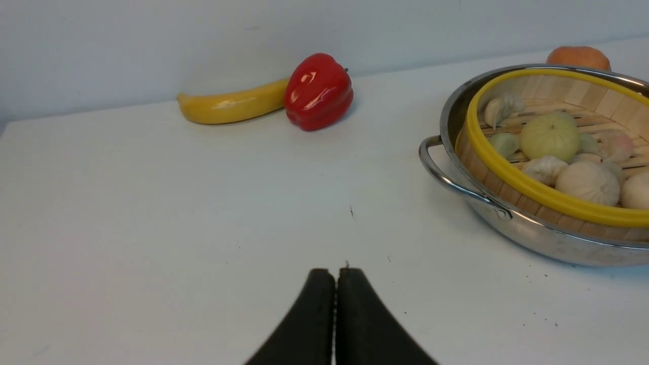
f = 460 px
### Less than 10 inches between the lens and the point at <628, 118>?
No

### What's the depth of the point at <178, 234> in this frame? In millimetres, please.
448 millimetres or so.

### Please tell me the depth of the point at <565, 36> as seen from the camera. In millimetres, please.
I'd say 703 millimetres.

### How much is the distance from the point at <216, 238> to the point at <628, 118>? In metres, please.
It's about 0.439 metres.

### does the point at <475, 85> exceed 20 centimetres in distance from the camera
Yes

